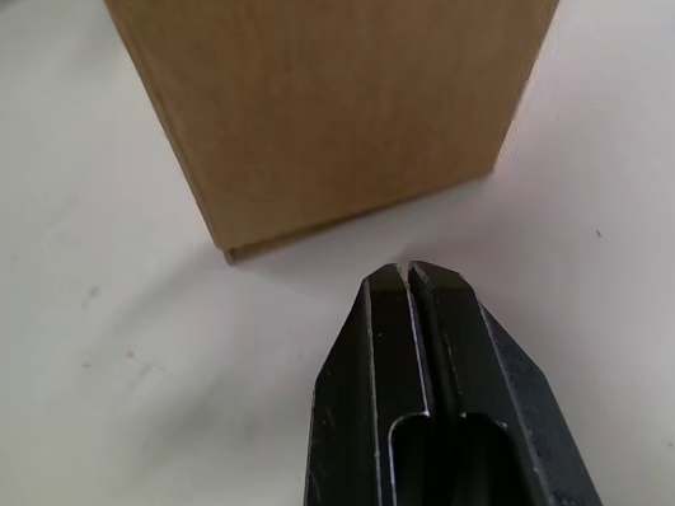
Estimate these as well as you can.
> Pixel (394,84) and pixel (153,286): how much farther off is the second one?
about 2 centimetres
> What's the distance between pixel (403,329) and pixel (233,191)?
about 4 centimetres
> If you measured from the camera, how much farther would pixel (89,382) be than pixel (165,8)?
about 4 centimetres
